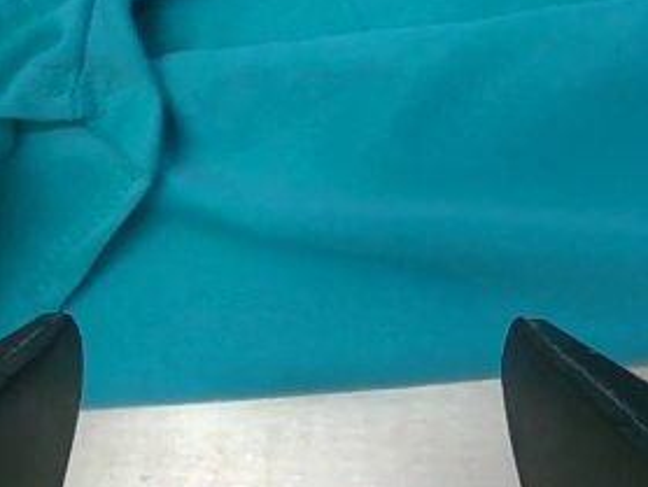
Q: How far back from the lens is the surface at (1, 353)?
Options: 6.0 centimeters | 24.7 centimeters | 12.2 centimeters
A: 12.2 centimeters
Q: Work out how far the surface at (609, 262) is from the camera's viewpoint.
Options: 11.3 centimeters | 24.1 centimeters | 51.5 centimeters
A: 24.1 centimeters
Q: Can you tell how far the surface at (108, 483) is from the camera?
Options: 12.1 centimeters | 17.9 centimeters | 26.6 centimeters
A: 26.6 centimeters
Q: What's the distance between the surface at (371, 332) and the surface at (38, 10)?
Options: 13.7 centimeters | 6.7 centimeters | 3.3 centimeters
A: 13.7 centimeters
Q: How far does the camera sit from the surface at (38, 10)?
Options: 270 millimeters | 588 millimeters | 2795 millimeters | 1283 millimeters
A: 270 millimeters
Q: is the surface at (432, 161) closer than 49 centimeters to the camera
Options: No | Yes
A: Yes
